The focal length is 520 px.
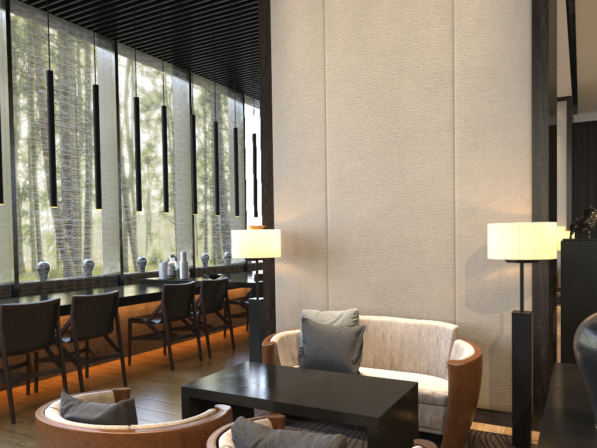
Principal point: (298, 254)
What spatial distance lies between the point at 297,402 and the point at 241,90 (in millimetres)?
7957

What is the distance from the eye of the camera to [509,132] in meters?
3.32

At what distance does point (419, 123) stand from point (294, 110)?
1.02m

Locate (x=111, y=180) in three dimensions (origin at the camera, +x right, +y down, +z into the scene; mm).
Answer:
(-2558, -1010, 7044)

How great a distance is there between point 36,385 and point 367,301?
2.83 m

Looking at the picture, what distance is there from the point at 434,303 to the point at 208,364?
2543 mm

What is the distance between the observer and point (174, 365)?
16.9ft

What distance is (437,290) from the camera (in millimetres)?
3577

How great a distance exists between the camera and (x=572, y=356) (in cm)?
364

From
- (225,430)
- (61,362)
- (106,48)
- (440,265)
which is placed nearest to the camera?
(225,430)

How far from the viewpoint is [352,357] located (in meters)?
3.33

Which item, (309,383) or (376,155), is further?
(376,155)

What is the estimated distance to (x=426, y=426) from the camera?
3.01 meters

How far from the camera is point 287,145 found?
4.11 m

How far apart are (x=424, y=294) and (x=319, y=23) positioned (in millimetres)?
2193

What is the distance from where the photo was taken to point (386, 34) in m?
3.69

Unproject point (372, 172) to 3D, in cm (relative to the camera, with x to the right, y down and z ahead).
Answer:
(54, -60, 377)

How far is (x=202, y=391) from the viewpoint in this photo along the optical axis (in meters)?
2.52

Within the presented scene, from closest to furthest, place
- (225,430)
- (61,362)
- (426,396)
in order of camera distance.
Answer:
1. (225,430)
2. (426,396)
3. (61,362)

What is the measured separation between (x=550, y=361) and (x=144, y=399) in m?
2.96

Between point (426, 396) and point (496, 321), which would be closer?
point (426, 396)

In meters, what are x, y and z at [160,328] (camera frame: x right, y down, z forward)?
(-1.61, 0.86, 6.00)
